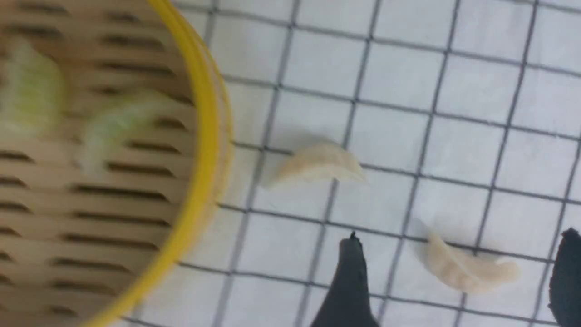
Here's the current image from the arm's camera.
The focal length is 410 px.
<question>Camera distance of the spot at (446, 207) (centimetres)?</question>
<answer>25cm</answer>
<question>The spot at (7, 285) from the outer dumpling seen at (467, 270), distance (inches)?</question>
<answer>10in</answer>
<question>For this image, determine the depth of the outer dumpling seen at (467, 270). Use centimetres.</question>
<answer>24cm</answer>
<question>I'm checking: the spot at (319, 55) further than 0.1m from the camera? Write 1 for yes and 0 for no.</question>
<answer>1</answer>
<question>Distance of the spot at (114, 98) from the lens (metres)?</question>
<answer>0.21m</answer>
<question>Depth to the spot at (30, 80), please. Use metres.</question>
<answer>0.19m</answer>
